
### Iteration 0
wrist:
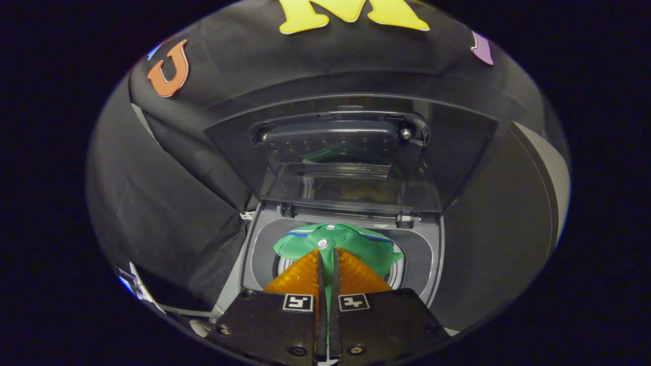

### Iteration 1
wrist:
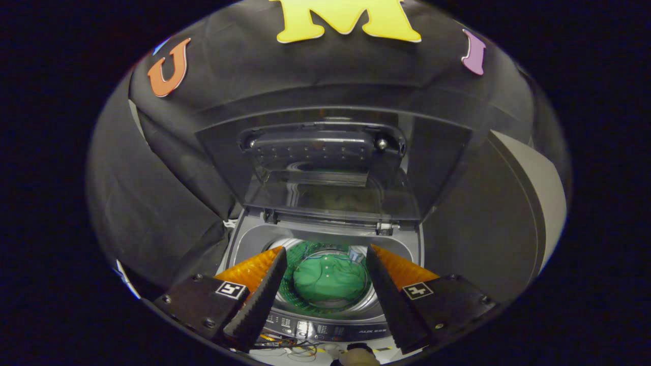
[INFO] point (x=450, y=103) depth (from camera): 0.375 metres
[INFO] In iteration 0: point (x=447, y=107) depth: 0.100 metres
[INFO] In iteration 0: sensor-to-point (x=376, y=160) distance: 0.172 metres
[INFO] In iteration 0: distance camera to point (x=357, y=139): 0.146 metres
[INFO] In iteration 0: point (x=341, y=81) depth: 0.365 metres
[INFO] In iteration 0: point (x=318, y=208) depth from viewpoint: 0.305 metres
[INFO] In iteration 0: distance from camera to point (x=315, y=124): 0.145 metres
